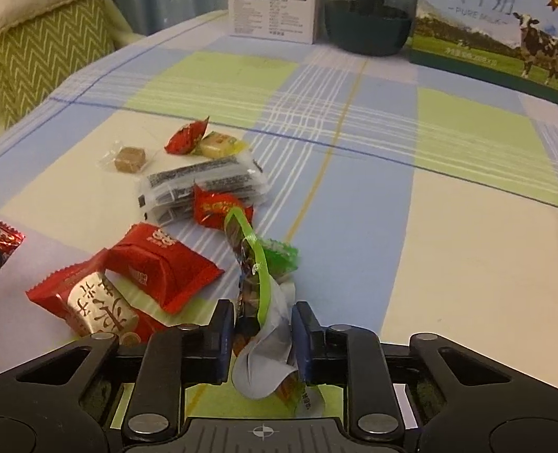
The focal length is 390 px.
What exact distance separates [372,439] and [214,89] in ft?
1.302

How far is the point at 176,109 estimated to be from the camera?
1.211ft

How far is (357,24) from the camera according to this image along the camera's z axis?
474 mm

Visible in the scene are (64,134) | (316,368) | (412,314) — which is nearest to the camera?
(316,368)

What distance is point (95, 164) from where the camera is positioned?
304 mm

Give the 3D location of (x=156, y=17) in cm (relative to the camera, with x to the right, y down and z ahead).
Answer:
(-42.7, -73.6, 119.9)

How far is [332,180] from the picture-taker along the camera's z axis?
0.293 meters

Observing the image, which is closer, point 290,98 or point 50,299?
point 50,299

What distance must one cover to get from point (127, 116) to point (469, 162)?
0.326m

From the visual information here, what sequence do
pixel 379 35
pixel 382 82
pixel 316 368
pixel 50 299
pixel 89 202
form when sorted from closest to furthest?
pixel 316 368 → pixel 50 299 → pixel 89 202 → pixel 382 82 → pixel 379 35

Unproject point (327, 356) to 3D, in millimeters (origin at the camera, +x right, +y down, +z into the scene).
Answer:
(13, 34, 99)

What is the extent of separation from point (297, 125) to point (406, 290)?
190 mm

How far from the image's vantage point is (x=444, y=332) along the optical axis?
0.197 m

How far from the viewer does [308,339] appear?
10.7 cm

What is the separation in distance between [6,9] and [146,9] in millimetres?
536

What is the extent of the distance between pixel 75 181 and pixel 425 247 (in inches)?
10.56

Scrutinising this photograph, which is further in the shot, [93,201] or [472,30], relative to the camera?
[472,30]

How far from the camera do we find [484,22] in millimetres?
418

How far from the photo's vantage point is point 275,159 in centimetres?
31.0

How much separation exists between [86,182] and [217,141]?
4.38 inches

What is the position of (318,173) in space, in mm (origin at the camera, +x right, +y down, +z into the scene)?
(30, -40, 298)

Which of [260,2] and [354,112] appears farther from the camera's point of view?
[260,2]

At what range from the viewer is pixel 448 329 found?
0.199m
